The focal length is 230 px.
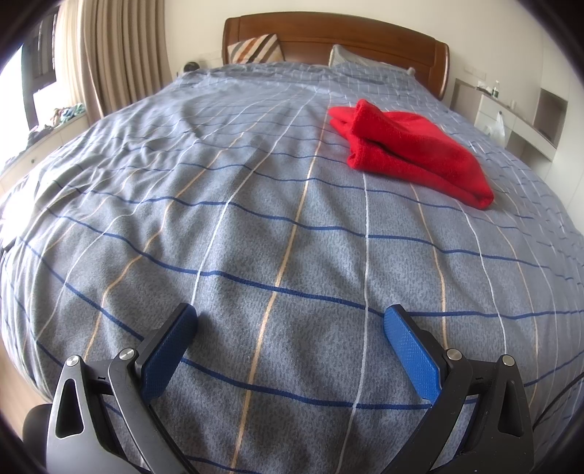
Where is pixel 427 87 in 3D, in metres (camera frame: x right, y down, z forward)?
(1.073, -1.202, 1.190)

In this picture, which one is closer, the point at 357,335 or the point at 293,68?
the point at 357,335

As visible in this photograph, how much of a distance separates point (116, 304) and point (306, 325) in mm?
103

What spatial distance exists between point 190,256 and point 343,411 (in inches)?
4.53

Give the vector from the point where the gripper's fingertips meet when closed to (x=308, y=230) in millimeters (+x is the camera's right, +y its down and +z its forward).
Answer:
(12, -42, 9)

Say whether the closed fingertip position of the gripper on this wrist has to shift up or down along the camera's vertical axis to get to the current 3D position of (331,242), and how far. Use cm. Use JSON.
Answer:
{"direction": "up", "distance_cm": 3.4}

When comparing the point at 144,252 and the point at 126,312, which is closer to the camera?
the point at 126,312

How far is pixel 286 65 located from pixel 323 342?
4.598 feet

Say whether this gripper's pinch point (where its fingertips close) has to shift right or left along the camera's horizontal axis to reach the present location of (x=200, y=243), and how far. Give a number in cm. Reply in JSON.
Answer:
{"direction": "left", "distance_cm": 5.4}

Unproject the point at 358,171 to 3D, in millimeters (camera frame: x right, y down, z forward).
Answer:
(66, -66, 198)

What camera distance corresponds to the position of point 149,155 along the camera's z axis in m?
0.23

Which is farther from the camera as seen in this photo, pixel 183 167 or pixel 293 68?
pixel 293 68

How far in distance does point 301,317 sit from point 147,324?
0.257 ft

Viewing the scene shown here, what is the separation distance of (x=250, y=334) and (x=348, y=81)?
1198mm

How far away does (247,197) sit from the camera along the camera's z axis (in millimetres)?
160

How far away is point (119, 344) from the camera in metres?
0.08

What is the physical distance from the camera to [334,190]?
0.563 feet

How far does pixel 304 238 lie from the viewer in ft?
0.44

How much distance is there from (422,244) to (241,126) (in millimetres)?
275

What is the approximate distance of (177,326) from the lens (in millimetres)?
81

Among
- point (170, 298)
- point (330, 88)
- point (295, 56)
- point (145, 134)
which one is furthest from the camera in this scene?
point (295, 56)

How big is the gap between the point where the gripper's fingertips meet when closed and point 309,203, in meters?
0.07

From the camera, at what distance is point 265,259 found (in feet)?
0.40

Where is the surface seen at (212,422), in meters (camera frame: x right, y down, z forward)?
(-0.033, 0.079, 0.071)

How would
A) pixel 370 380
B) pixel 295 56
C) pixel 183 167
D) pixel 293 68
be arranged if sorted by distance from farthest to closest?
1. pixel 295 56
2. pixel 293 68
3. pixel 183 167
4. pixel 370 380

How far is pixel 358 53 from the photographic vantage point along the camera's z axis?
44.69 inches

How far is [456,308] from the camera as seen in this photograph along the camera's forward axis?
99 mm
